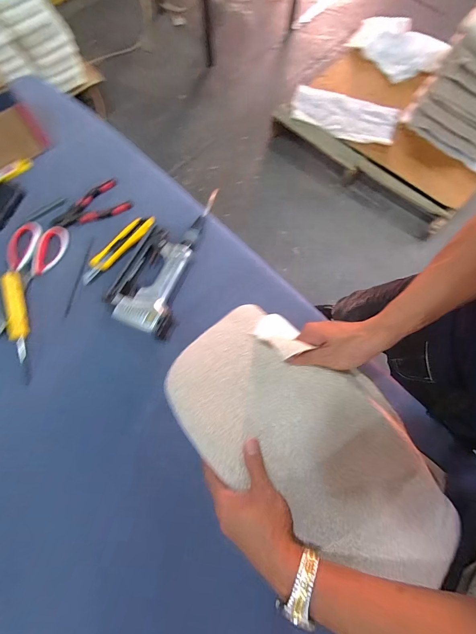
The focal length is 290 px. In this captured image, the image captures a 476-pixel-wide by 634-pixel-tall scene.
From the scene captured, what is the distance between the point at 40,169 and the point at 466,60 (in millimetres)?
1637

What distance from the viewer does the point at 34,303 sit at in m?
0.54

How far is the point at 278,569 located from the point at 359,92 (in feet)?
6.82

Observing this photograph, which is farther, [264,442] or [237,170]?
[237,170]

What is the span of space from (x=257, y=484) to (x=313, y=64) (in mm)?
2374

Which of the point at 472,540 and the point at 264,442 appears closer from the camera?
the point at 264,442

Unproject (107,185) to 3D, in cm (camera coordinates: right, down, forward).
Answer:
(-27.2, -27.5, 61.4)

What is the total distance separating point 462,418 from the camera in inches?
17.22

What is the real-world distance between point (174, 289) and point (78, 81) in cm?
182.0

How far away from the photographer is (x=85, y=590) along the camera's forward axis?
524mm

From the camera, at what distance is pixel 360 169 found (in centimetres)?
146.1

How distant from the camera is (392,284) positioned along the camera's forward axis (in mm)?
632

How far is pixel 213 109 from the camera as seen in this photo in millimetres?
1724

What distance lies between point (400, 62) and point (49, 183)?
1975 mm

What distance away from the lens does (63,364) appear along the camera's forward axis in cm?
50.7

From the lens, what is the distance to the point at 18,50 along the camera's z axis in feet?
4.50

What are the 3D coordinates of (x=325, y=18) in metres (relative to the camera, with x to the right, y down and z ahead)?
(0.594, -2.022, 1.990)

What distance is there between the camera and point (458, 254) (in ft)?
1.04

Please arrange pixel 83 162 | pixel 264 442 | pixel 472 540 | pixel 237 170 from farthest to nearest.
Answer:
pixel 237 170, pixel 83 162, pixel 472 540, pixel 264 442

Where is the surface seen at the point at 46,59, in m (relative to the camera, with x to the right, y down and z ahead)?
(-0.949, -1.275, 1.454)

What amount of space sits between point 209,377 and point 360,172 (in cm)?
148.6

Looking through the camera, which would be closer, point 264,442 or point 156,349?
point 264,442

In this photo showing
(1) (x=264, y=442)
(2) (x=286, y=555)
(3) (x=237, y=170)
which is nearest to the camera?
(2) (x=286, y=555)
